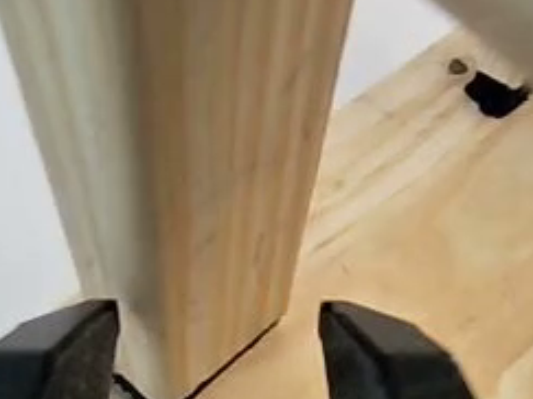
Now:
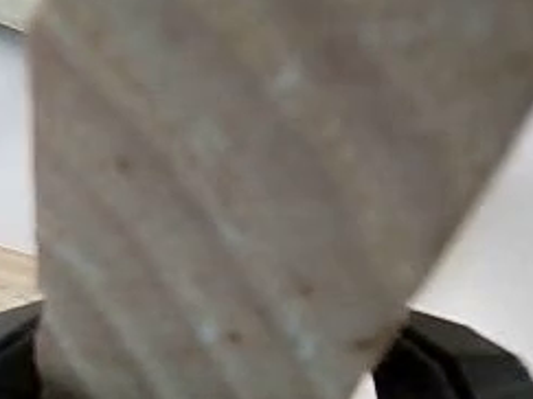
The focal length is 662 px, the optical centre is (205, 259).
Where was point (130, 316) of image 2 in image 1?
moved
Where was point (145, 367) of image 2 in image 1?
moved
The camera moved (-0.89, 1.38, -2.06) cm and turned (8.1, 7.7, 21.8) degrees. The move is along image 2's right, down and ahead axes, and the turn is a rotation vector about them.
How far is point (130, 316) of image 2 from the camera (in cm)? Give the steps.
In image 1: it moved, so can't triangulate
Estimated depth ≈ 6.7 cm
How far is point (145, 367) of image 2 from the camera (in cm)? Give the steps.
In image 1: it moved, so can't triangulate
Estimated depth ≈ 7.0 cm
